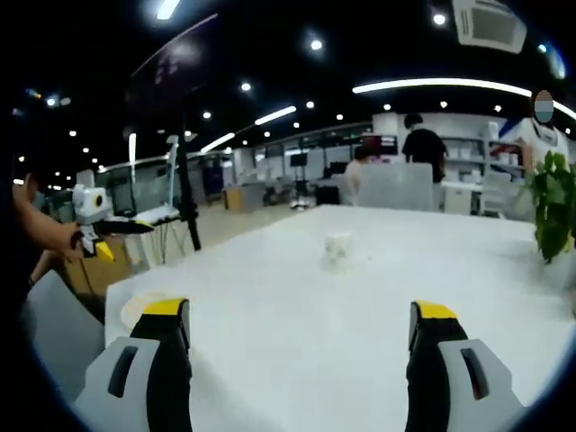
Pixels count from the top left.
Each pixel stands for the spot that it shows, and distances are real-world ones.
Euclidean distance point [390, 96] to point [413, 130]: 9.3 feet
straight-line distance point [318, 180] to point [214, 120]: 10.8 feet
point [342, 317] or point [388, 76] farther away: Point [388, 76]
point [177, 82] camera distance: 1.4 feet
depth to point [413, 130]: 5.9 feet
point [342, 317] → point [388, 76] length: 13.4 feet
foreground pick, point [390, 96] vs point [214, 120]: Point [390, 96]
